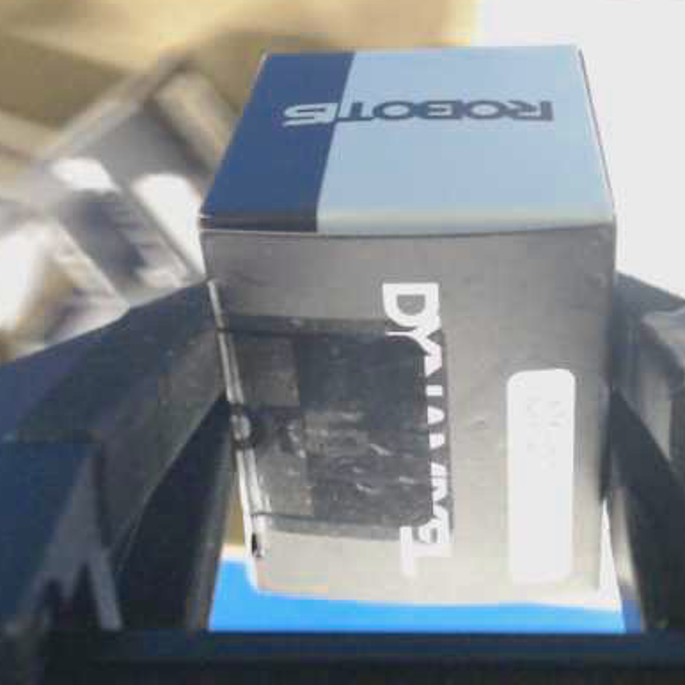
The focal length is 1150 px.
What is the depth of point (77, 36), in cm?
36.4
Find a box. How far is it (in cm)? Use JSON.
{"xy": [407, 222], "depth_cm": 11.6}
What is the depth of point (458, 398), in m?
0.127
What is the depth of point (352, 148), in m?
0.127
